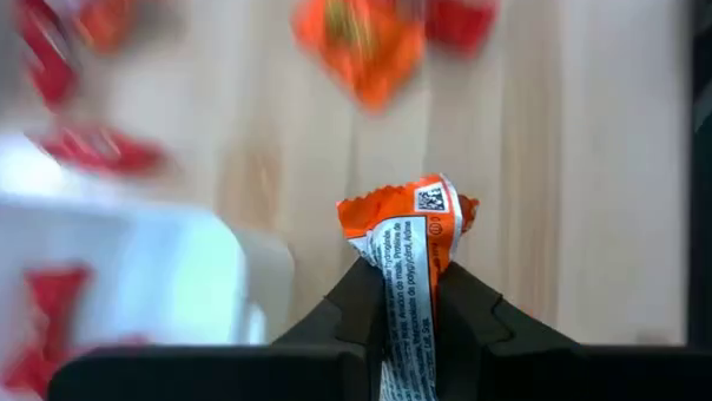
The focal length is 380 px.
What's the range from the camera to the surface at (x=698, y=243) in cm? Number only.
19.9
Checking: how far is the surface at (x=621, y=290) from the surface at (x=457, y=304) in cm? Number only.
18.5
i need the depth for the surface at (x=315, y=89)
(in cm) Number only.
25.0
